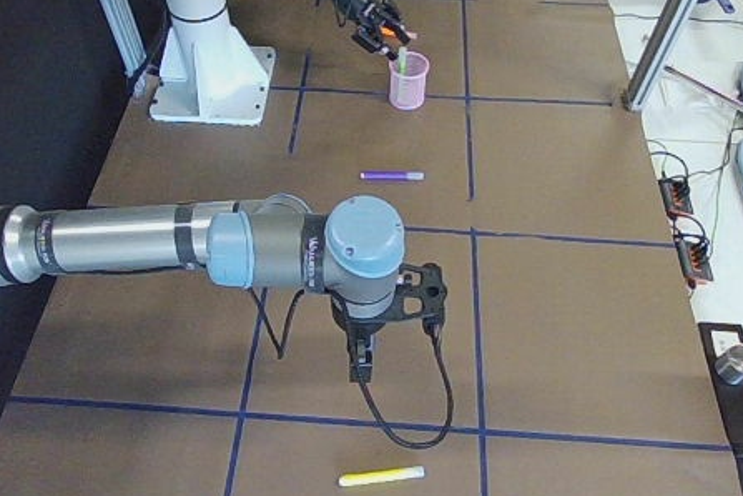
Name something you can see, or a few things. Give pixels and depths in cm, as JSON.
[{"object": "purple highlighter pen", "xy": [364, 175], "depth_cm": 132.1}, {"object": "small metal cup", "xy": [738, 363], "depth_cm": 109.1}]
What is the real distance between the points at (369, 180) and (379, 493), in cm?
63.3
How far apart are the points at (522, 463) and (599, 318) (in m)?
0.32
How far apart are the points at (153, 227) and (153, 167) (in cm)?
67.4
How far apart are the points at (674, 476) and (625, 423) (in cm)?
10.1
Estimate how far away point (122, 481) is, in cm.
96.1
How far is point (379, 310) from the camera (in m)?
0.69
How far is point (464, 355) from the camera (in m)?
1.08
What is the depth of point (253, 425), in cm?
101.1
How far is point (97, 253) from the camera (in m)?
0.72
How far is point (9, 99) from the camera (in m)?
1.11
